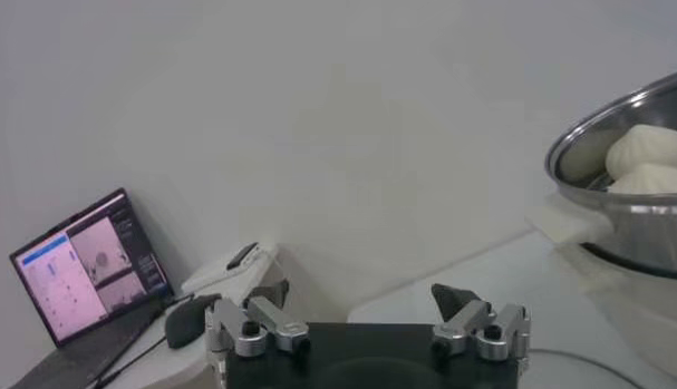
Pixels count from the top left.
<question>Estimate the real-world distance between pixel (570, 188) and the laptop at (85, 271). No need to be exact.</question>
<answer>919 mm.</answer>
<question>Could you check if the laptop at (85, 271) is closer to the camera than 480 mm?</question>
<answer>No.</answer>
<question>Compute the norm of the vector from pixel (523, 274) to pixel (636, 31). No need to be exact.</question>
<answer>421 mm.</answer>
